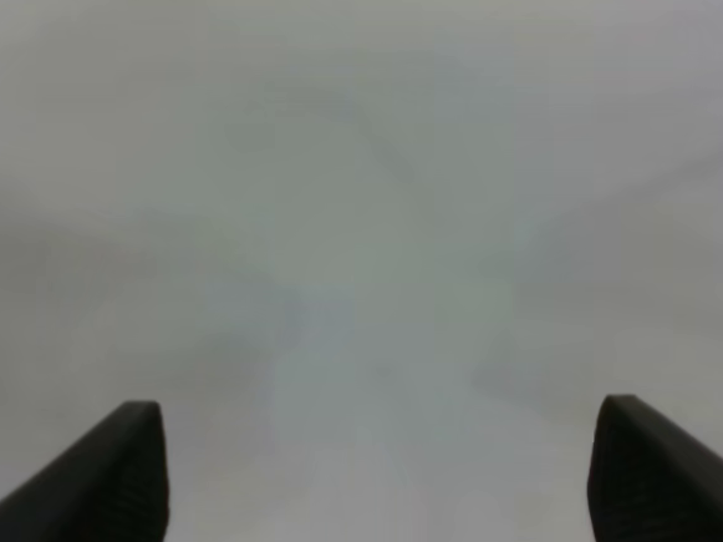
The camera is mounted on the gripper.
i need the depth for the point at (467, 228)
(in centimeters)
20.8 cm
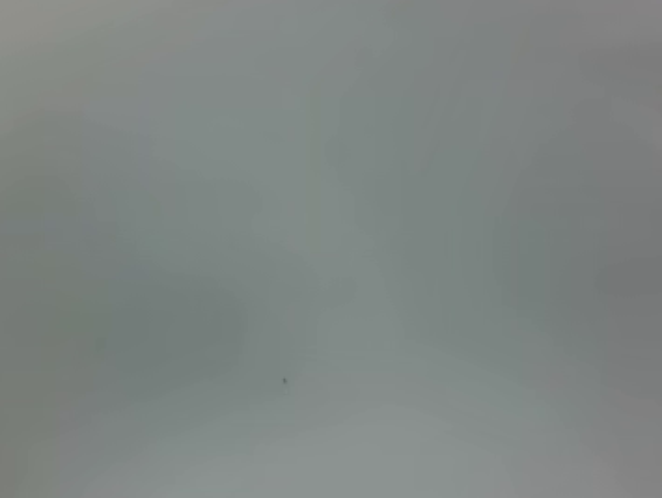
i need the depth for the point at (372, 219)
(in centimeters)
44.7 cm
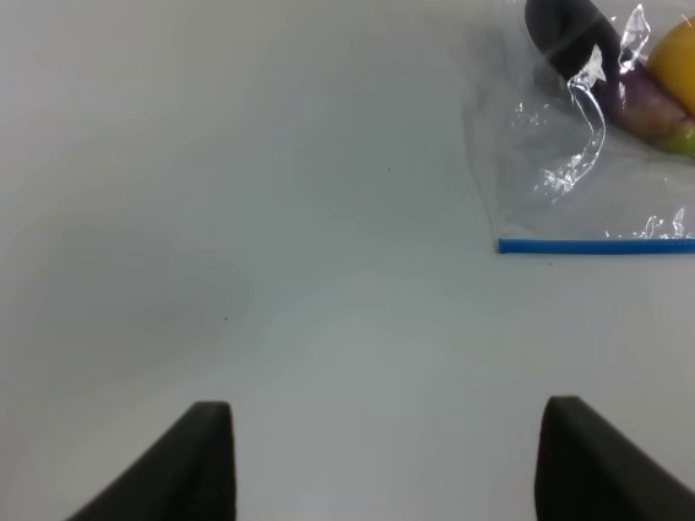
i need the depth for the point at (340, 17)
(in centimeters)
55.6 cm
